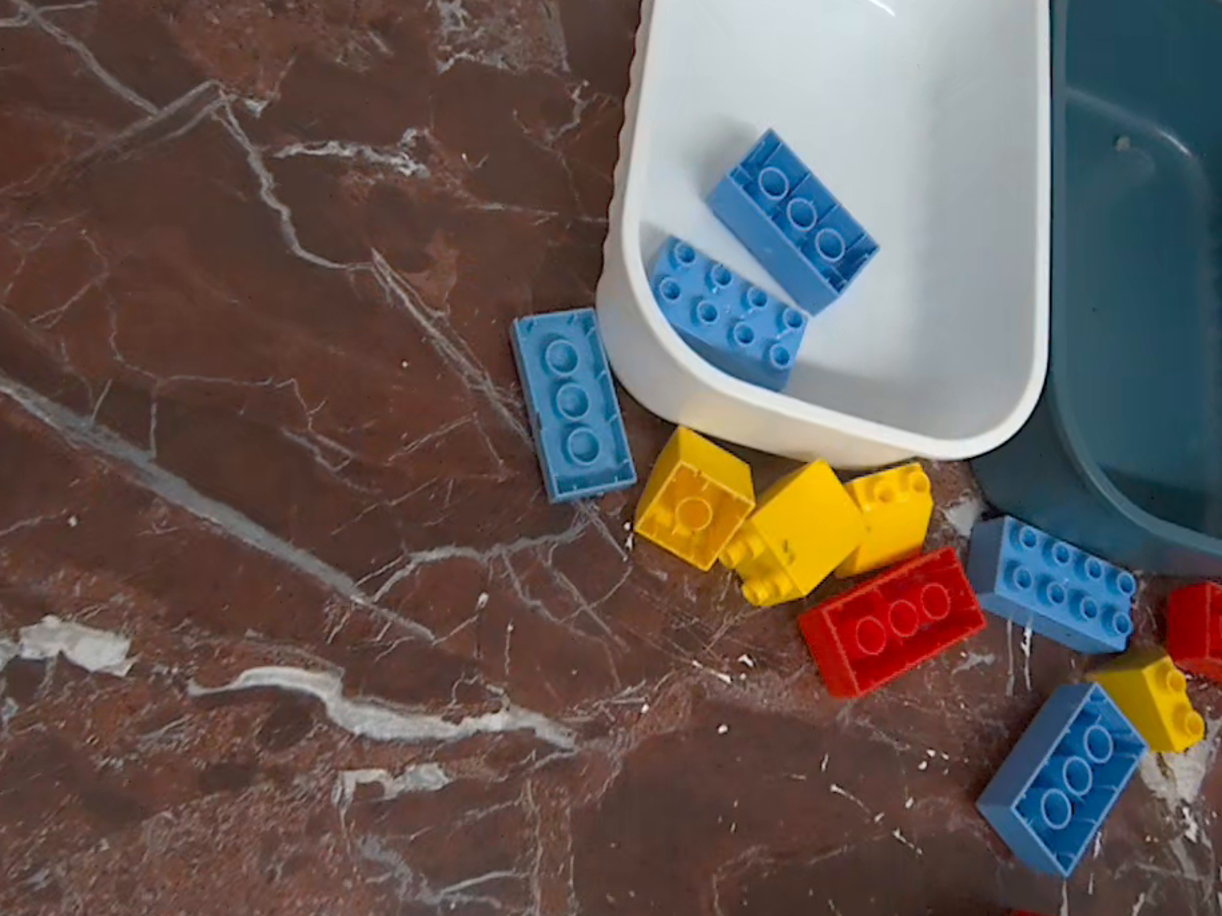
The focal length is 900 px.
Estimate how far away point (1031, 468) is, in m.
0.34
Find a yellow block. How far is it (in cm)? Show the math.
Pixel: (799, 536)
Opposite edges: (742, 579), (846, 493)
Size in the image = sqrt((846 - 742)^2 + (579 - 493)^2) = 135 px
Actual size: about 4.7 cm
Depth = focal length * actual size / size in the image = 900 * 4.7 / 135 = 31.3 cm
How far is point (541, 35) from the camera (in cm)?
36.9
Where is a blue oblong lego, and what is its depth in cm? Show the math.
Pixel: (1049, 585)
Opposite edges: (969, 549), (1130, 624)
Size in the image = sqrt((1130 - 969)^2 + (624 - 549)^2) = 178 px
Actual size: about 6.9 cm
Depth = focal length * actual size / size in the image = 900 * 6.9 / 178 = 34.9 cm
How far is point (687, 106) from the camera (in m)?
0.38
